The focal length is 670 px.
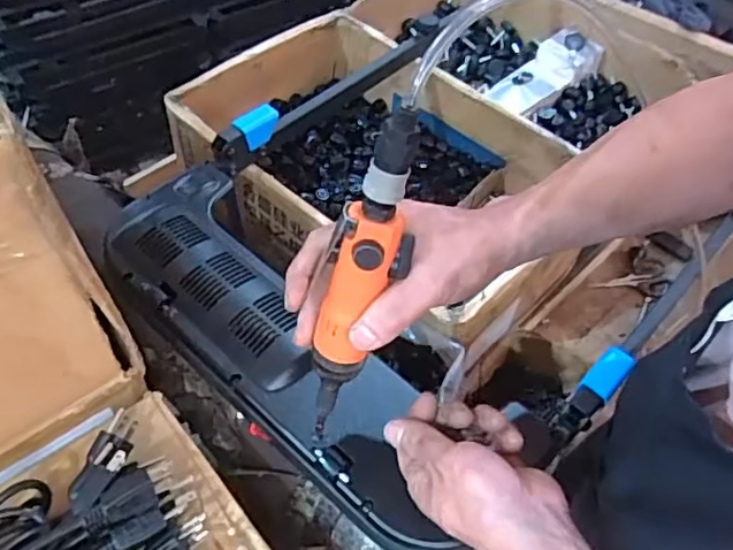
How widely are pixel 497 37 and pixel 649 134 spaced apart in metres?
0.84

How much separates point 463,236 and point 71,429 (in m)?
0.35

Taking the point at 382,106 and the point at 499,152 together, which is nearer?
the point at 499,152

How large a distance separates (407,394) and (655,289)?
0.58 metres

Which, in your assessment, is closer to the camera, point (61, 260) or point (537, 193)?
point (61, 260)

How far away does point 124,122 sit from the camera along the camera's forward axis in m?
1.76

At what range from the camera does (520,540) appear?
1.376ft

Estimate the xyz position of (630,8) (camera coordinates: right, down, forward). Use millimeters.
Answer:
(430, -435, 1091)

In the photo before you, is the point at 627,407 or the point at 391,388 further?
the point at 391,388

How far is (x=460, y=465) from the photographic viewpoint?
454 millimetres

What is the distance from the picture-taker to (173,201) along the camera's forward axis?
2.307ft

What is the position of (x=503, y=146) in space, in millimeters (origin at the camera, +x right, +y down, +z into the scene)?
(197, -184, 959)

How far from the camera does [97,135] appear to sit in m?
1.73

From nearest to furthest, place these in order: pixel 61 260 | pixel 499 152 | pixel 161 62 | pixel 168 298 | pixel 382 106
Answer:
1. pixel 61 260
2. pixel 168 298
3. pixel 499 152
4. pixel 382 106
5. pixel 161 62

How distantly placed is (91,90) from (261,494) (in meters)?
1.36

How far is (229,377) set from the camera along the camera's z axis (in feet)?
1.93

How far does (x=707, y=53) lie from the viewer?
1067mm

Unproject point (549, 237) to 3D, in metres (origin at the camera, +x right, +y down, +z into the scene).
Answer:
(0.127, -0.026, 0.462)

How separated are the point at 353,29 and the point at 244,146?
1.256 feet

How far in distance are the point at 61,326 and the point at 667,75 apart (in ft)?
3.35

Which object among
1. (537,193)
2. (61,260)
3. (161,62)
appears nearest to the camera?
(61,260)

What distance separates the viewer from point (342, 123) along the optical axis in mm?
1051

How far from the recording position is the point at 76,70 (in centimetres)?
157.0
